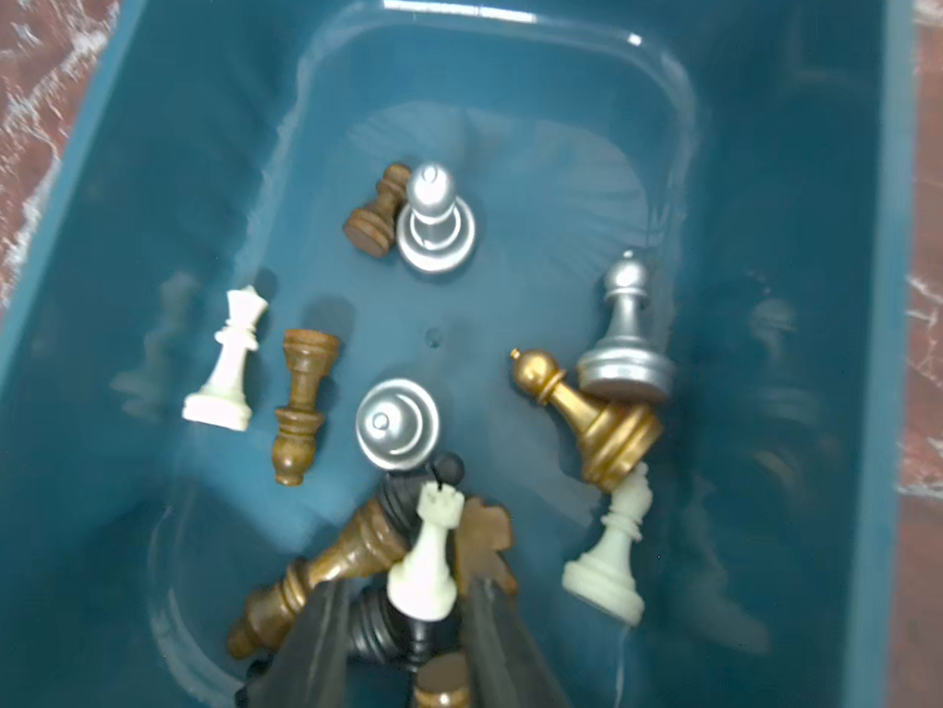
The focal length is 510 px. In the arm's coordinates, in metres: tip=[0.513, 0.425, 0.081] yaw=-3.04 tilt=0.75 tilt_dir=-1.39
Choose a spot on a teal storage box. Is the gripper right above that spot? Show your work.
Teal storage box: pixel (634, 42)
Going straight down, the gripper lands at: (416, 569)
Gap right in the picture ~ 0.071 m
Gap up in the picture ~ 0.149 m
Picture right, in the arm's axes = (cos(yaw), sin(yaw)) = (cos(-3.04), sin(-3.04)) = (-0.995, -0.101)
Picture up, in the arm's axes = (-sin(yaw), cos(yaw)) = (0.101, -0.995)
Move = gap right * picture right + gap up * picture up = 0.071 * (-0.995, -0.101) + 0.149 * (0.101, -0.995) = (-0.056, -0.155) m
Goal = tip + move = (0.513, 0.425) + (-0.056, -0.155) = (0.457, 0.270) m
Length of the move = sqrt((-0.056)**2 + (-0.155)**2) = 0.165 m
Lined up (within 0.02 m)? 0.165 >= 0.02, so no
